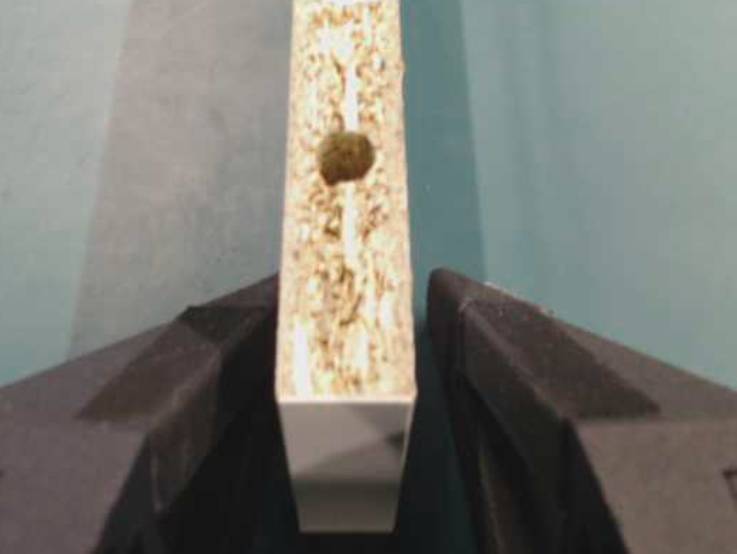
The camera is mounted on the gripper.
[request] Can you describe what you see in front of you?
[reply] A narrow strip of pale, speckled particleboard with a round hole in its face runs away from me between two dark gripper fingers. The end nearest me is smooth and whitish. Behind it is a blue-green surface with a greyish band on the left.
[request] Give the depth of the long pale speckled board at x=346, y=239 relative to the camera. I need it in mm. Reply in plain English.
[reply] The image puts the long pale speckled board at x=346, y=239 at a depth of 112 millimetres.
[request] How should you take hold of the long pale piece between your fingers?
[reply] Close both fingers evenly on its two long sides, keeping it straight so the edges don't chip.
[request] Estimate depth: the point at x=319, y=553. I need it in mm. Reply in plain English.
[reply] Looking through the camera, the point at x=319, y=553 is about 135 millimetres away.
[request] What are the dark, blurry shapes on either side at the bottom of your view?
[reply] My gripper's fingers
